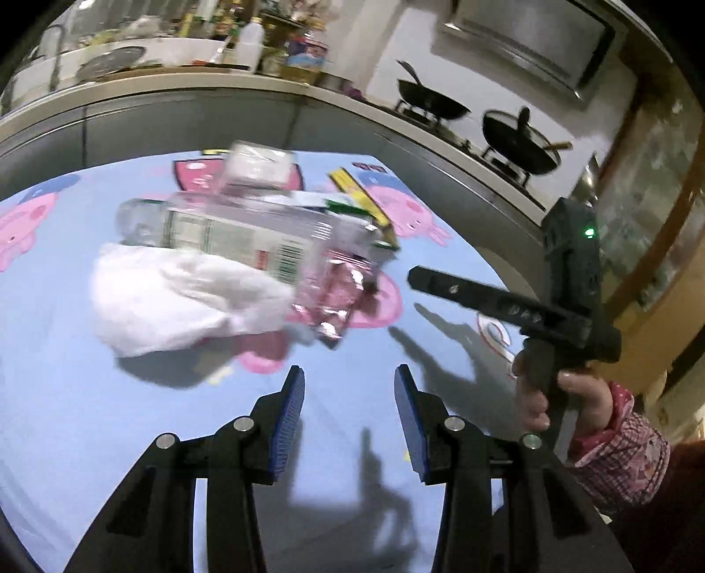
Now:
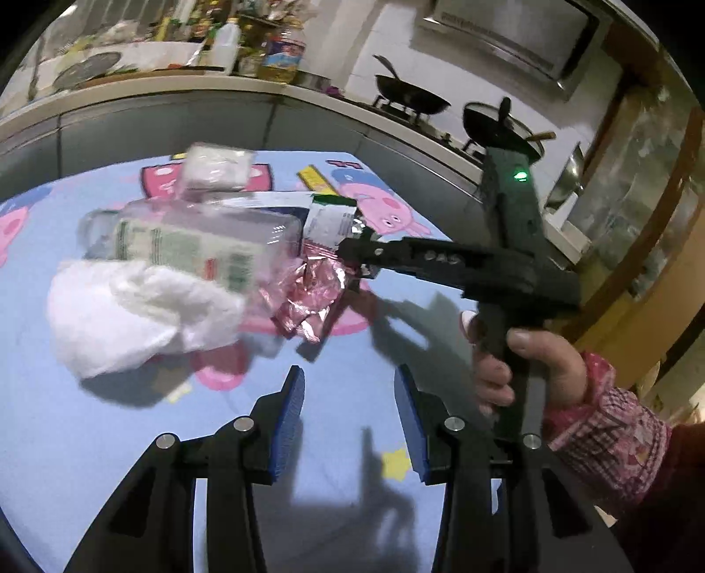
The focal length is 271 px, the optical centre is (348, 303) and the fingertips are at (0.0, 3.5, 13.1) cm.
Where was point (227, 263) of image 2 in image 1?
[277, 255]
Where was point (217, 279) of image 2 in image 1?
[268, 269]
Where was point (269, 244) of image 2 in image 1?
[317, 240]
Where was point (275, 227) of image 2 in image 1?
[321, 225]
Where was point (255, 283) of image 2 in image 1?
[304, 274]
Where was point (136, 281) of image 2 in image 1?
[187, 267]
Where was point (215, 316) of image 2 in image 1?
[265, 303]
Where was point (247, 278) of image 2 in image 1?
[297, 270]
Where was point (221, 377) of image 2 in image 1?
[261, 362]
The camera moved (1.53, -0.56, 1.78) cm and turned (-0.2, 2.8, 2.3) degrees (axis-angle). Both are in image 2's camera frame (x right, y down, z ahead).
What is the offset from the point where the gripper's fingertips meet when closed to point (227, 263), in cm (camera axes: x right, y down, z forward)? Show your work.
Same point in image 1: (277, 255)
Lens distortion: too large to triangulate
Depth ~ 12.8 cm
Right of the camera ~ -6.2 cm
Down from the camera ~ -2.0 cm
Offset = (right, down, depth) - fingertips = (-6.2, -2.0, 12.8) - (0.0, 3.5, 13.1) = (-6.2, -5.5, -0.3) cm
If I closed now, would that point be between the fingertips? no
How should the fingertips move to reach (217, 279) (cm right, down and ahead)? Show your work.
Same point in image 1: (268, 269)
Lens distortion: too large to triangulate
Depth ~ 13.1 cm
Right of the camera ~ -6.9 cm
Down from the camera ~ -1.3 cm
Offset = (right, down, depth) - fingertips = (-6.9, -1.3, 13.1) - (0.0, 3.5, 13.1) = (-6.9, -4.8, 0.0) cm
If I closed now, would that point be between the fingertips? no
